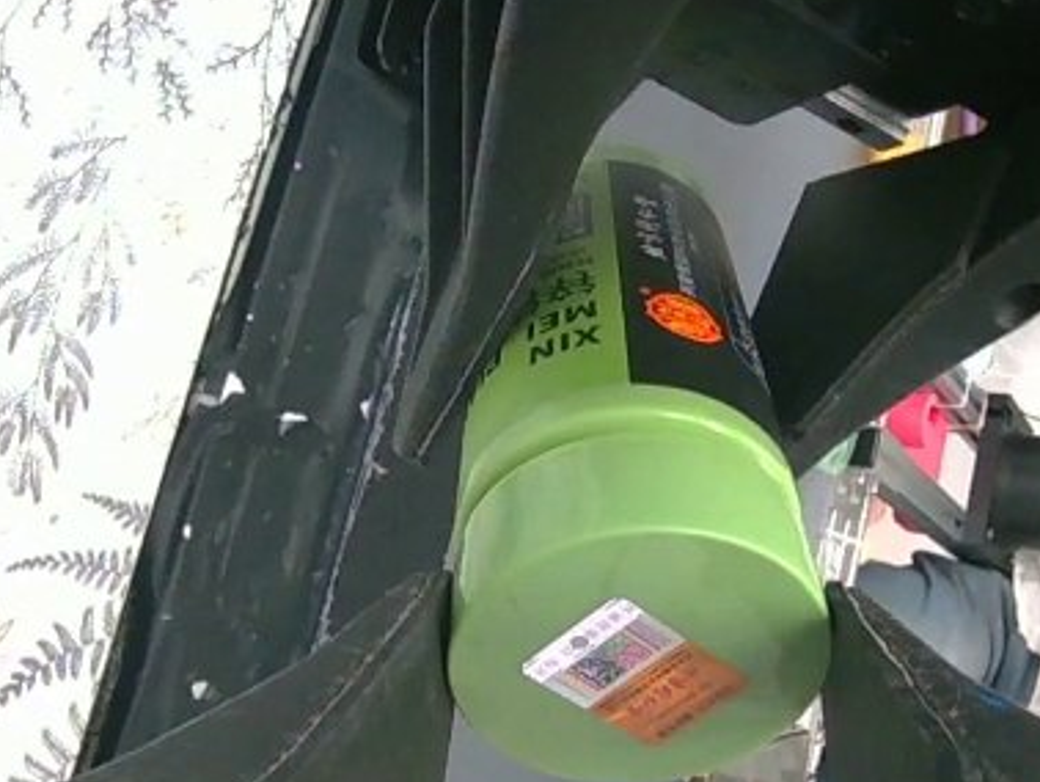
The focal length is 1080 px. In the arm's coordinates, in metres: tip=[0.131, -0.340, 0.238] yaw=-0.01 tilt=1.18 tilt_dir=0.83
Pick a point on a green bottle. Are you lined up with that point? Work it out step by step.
Green bottle: pixel (636, 618)
Going straight down, the gripper lands at: (639, 605)
Error right in the picture ≈ -0.016 m
Error up in the picture ≈ 0.003 m
Picture right, in the arm's axes = (cos(yaw), sin(yaw)) = (cos(-0.01), sin(-0.01)) = (1.000, -0.010)
Picture up, in the arm's axes = (-sin(yaw), cos(yaw)) = (0.010, 1.000)
Move = error right × picture right + error up × picture up = -0.016 × (1.000, -0.010) + 0.003 × (0.010, 1.000) = (-0.016, 0.003) m
New position = tip + move = (0.131, -0.340) + (-0.016, 0.003) = (0.115, -0.337) m
Length of the move = √((-0.016)² + 0.003²) = 0.016 m
Lined up (within 0.02 m)? 0.016 < 0.02, so yes
